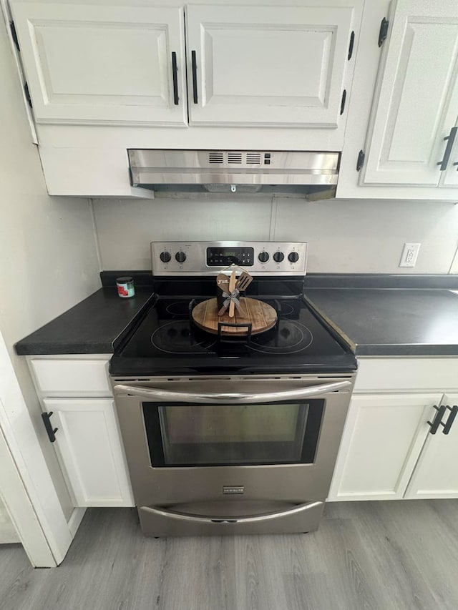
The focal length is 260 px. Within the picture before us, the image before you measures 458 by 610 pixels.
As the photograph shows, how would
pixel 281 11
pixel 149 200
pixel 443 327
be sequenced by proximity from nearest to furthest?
pixel 281 11
pixel 443 327
pixel 149 200

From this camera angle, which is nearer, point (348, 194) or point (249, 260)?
point (348, 194)

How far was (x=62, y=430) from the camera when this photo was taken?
3.30ft

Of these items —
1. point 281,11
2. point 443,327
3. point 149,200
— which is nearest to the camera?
point 281,11

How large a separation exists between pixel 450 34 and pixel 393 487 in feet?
5.76

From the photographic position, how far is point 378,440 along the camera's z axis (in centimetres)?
106

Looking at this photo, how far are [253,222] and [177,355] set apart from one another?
34.2 inches

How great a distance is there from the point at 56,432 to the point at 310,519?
3.71 ft

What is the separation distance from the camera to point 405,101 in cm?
93

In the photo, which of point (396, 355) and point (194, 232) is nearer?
point (396, 355)

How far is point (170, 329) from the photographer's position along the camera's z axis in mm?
1053

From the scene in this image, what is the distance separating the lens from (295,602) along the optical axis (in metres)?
1.00

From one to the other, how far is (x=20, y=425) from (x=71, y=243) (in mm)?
740

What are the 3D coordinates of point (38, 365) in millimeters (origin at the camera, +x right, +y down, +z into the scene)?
(-665, 212, 902)

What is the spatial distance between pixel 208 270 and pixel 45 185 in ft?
2.41

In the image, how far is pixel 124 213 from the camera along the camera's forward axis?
1.36 meters

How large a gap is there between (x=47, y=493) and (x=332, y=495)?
119 centimetres

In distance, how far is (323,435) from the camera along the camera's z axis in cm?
96

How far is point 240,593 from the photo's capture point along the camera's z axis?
102 cm

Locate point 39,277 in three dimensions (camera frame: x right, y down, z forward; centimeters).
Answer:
(-71, -10, 96)

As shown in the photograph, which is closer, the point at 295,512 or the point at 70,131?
the point at 70,131

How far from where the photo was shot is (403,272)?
1481mm

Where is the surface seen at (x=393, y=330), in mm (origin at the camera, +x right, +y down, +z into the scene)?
(639, 97, 1007)
